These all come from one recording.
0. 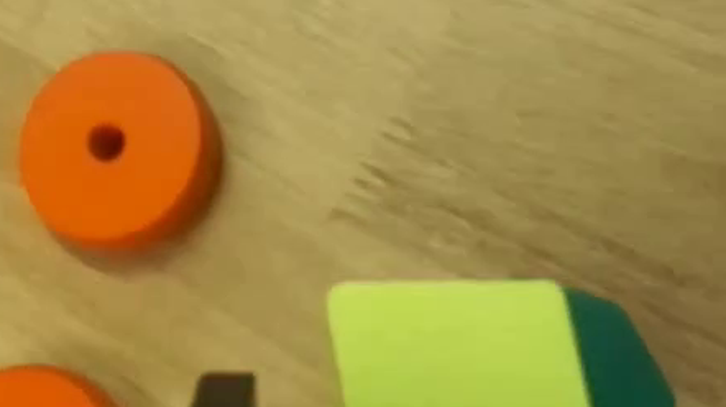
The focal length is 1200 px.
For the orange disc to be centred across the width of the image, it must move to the right.
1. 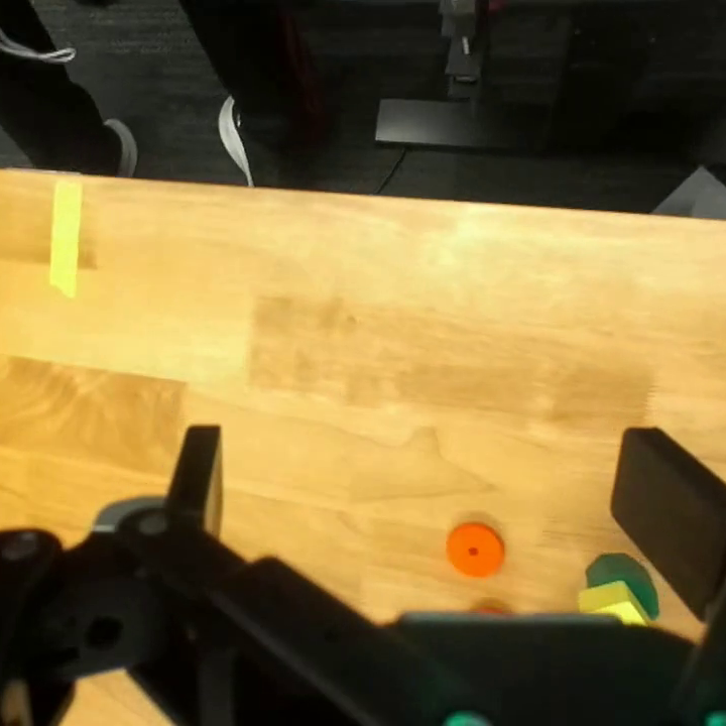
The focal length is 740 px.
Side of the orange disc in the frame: right.
